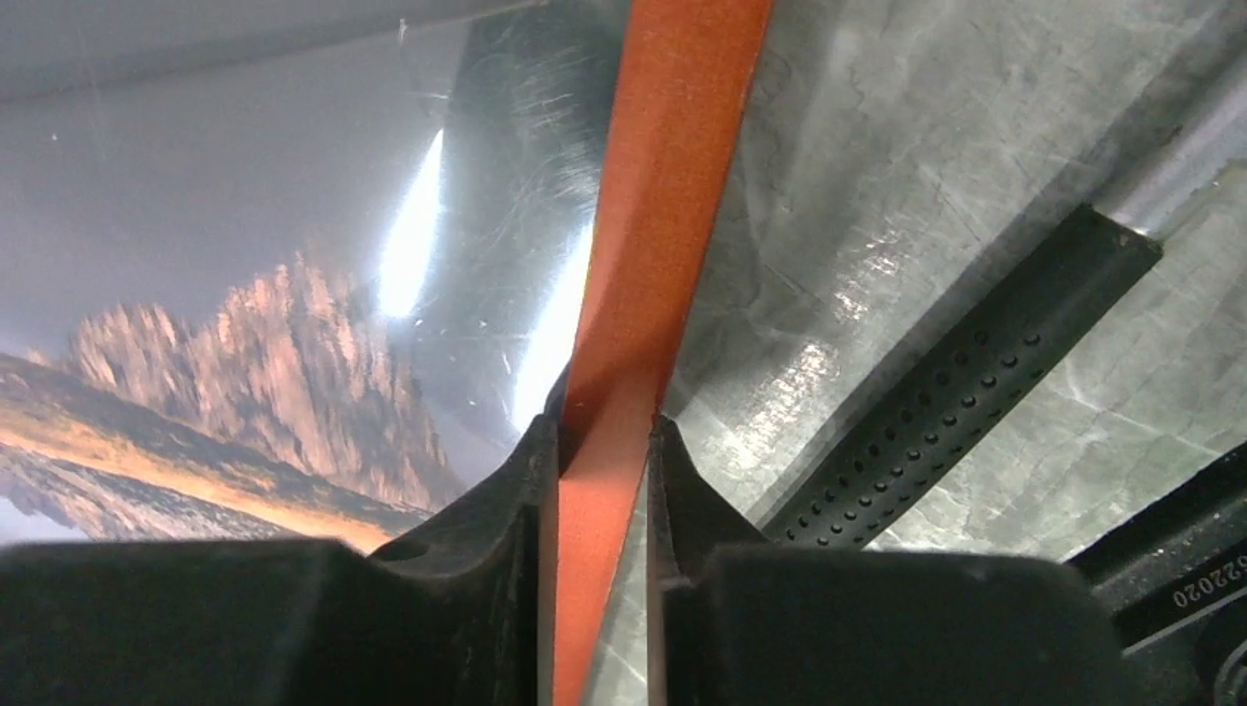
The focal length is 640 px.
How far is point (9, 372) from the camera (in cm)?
20.0
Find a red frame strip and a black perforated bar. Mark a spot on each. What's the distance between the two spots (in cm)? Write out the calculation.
Red frame strip: pixel (662, 177), depth ≈ 10.6 cm
Black perforated bar: pixel (958, 383), depth ≈ 12.0 cm
Offset across the image ≈ 6.6 cm
Depth offset = 12.0 - 10.6 = 1.4 cm
Straight-line distance = sqrt(offset across the image^2 + depth offset^2) = sqrt(6.6^2 + 1.4^2) = 6.7 cm
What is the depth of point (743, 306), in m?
0.137
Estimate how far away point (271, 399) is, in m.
0.177
